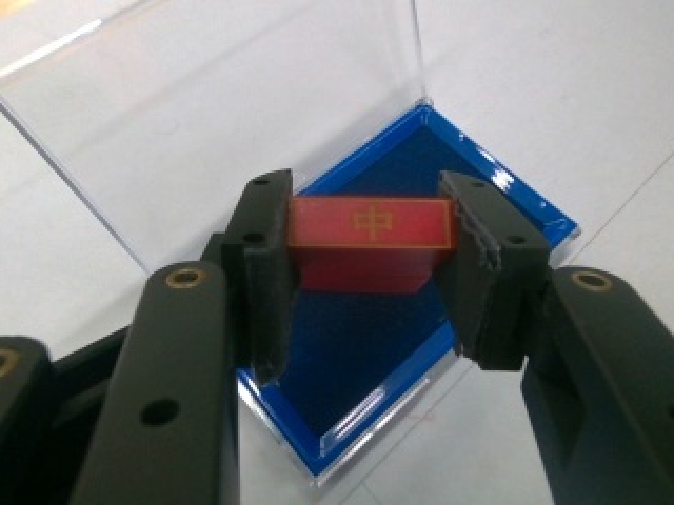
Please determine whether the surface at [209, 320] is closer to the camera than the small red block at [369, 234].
yep

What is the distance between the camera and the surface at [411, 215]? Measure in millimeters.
~102 millimeters

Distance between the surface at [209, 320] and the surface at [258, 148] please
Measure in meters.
~0.155 meters

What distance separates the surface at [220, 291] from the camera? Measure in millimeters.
~74 millimeters

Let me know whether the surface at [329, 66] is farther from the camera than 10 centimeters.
yep

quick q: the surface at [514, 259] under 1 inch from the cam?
nope

